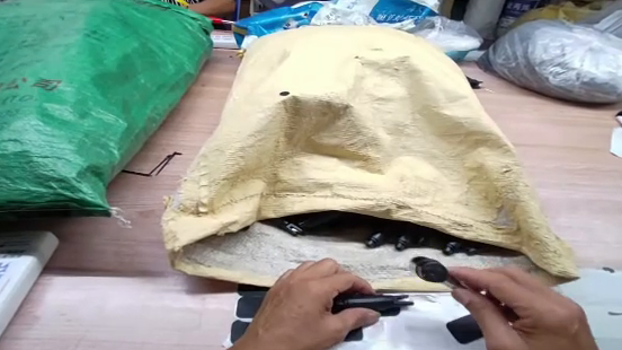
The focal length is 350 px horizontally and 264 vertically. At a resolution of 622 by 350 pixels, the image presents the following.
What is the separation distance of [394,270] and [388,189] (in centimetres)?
12.0

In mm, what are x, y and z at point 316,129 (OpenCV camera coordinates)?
(7, -77, 440)

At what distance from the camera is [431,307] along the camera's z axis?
1.208 ft

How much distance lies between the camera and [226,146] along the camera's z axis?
394 mm

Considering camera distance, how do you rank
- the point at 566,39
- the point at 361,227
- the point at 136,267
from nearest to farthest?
the point at 136,267 < the point at 361,227 < the point at 566,39

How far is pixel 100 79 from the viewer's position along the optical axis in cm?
46.8

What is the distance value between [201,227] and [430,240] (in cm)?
27.5

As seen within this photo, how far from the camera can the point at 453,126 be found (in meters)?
0.459

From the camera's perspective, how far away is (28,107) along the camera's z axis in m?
0.386

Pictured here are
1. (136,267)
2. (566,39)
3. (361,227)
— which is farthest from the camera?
(566,39)

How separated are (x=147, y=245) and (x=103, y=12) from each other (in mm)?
575

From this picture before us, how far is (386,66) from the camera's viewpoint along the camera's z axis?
0.480m

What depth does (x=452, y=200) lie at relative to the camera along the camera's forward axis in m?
0.449

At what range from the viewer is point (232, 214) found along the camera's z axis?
0.390m

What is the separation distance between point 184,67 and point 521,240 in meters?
0.679

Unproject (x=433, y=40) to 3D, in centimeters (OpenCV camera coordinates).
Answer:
(33.5, -48.5, 92.5)

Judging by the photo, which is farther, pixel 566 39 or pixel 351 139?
pixel 566 39

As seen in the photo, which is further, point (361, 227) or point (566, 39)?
point (566, 39)

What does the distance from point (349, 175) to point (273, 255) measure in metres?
0.153

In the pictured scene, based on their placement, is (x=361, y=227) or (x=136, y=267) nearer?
(x=136, y=267)

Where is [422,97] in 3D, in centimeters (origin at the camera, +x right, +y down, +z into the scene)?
(15.4, -14.3, 47.6)

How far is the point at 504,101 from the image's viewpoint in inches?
34.80

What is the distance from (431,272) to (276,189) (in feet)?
0.752
